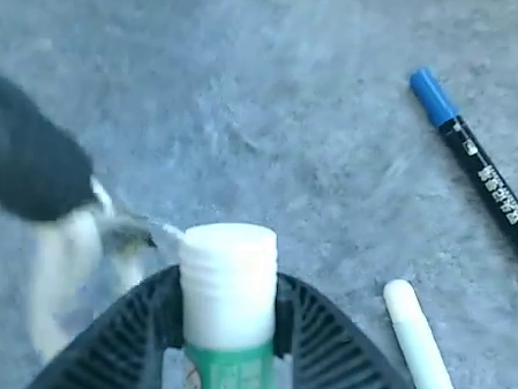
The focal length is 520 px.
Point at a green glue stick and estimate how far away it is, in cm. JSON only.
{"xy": [227, 289], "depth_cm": 10.9}
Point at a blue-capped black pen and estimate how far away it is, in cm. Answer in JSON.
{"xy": [501, 201], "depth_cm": 19.9}
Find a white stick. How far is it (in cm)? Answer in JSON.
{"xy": [426, 369], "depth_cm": 18.4}
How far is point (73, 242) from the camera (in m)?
0.197
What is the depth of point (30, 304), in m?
0.194
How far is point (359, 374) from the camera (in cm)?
9.2
